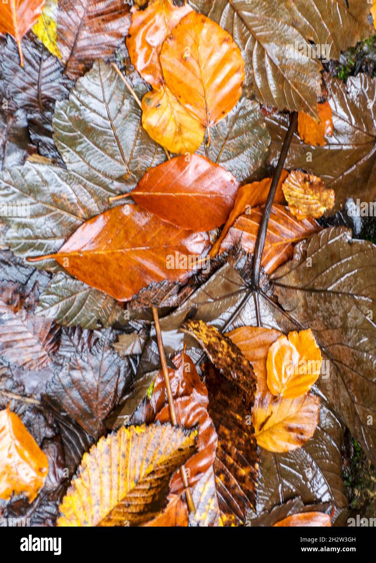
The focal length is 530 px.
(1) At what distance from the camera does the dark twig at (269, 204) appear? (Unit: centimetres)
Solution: 26.1 cm
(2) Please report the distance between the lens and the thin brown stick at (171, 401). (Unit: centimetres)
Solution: 26.8 cm
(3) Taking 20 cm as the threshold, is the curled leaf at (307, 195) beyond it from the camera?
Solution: Yes
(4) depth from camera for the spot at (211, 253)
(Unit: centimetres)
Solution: 26.7 cm
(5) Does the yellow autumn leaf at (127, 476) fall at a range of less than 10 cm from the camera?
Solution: No
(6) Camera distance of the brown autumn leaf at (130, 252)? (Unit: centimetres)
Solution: 26.0 cm
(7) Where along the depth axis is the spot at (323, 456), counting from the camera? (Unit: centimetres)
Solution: 27.3 cm
